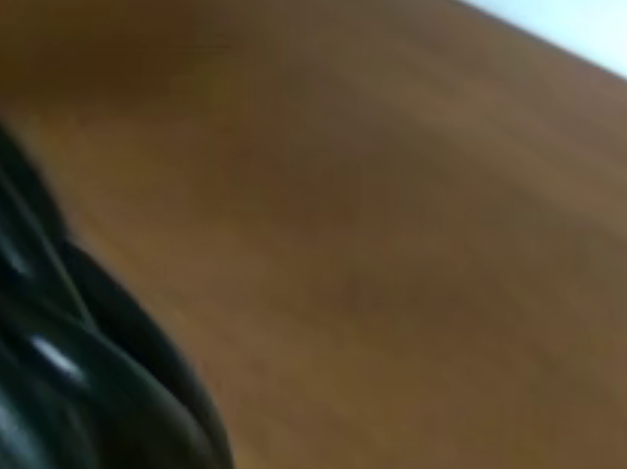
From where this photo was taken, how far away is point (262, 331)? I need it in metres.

0.635 m or so.

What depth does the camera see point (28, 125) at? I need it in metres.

Estimated at 0.814 m.

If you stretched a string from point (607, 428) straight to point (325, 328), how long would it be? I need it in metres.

About 0.183 m.

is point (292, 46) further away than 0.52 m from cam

Yes.

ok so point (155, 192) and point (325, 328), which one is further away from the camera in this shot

I'd go with point (155, 192).

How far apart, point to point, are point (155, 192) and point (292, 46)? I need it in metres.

Just about 0.201 m.

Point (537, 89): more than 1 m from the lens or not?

No.

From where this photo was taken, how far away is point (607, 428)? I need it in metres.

Estimated at 0.555 m.

